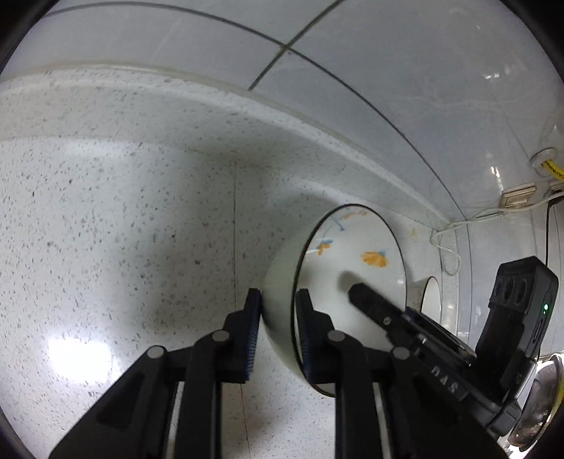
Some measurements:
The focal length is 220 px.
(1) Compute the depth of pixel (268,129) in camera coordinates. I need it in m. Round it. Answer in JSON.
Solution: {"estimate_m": 0.11}
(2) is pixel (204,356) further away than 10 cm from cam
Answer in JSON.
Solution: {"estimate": false}
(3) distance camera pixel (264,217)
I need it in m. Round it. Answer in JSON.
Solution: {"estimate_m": 0.14}
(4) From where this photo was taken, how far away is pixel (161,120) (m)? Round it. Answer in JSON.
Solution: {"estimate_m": 0.09}
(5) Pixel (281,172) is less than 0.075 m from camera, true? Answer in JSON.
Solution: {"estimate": false}
